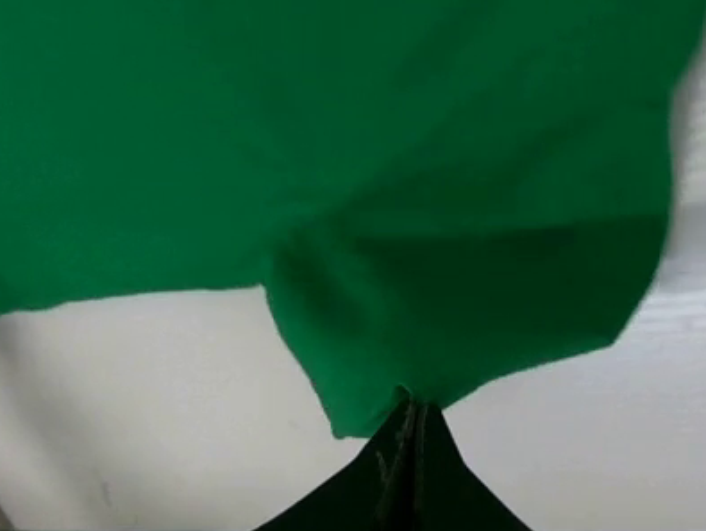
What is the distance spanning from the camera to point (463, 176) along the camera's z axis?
244 millimetres

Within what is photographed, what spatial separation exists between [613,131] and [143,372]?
34.8 cm

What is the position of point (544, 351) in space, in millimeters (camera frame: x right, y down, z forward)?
(66, 30, 237)

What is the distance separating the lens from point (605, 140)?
21.1 cm

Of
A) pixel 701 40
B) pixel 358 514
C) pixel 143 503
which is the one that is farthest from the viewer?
pixel 143 503

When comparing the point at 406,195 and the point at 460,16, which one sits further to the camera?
the point at 406,195

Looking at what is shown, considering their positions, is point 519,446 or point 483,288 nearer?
point 483,288

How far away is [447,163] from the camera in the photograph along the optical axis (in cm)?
24.6

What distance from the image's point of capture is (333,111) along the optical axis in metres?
0.264

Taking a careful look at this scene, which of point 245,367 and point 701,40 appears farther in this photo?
point 245,367

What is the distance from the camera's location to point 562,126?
21.7 cm

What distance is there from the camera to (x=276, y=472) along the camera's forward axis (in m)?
0.422

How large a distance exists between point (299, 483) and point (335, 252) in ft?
0.604

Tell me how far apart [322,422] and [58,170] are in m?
0.188

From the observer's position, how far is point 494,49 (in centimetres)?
21.8

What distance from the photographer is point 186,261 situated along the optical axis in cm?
36.6

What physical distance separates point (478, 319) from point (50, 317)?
0.361 meters

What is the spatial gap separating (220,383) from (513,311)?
22.6 centimetres

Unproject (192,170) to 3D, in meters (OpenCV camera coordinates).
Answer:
(-0.070, -0.041, 0.328)

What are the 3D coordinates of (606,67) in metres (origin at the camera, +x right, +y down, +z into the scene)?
(0.074, -0.058, 0.201)

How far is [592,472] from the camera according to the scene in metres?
0.274

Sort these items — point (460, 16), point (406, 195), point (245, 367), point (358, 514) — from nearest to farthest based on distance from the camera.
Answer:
point (358, 514)
point (460, 16)
point (406, 195)
point (245, 367)

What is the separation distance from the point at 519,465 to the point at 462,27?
18.3cm
